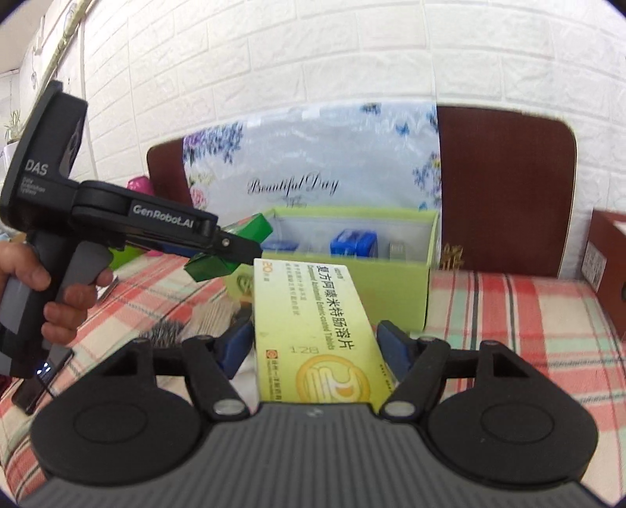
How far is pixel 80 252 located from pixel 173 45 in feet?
1.896

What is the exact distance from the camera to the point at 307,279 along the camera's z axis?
15.3 cm

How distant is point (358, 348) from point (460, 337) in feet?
0.735

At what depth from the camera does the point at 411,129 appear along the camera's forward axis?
35.5cm

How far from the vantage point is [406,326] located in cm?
30.2

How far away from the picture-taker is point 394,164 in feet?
1.264

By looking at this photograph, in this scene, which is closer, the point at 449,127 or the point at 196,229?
the point at 196,229

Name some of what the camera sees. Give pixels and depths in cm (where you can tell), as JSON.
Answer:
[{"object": "lime-green box", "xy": [391, 289], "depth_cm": 28.6}, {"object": "long yellow medicine box", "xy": [313, 328], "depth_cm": 12.5}, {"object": "green box", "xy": [250, 231]}]

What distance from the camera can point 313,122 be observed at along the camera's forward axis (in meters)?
0.408

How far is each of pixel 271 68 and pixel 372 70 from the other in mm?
172

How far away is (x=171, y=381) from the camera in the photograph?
0.254m

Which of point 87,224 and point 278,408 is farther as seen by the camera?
point 87,224

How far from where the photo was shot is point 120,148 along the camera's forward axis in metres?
0.665

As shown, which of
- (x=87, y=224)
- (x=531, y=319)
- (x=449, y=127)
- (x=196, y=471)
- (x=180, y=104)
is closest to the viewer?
(x=196, y=471)

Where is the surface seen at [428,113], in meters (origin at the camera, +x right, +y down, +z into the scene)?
(0.154, -0.187, 0.337)

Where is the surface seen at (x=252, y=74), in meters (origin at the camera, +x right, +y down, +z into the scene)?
(-0.106, -0.311, 0.432)

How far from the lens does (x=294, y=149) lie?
43.9 centimetres

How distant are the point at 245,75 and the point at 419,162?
13.16 inches
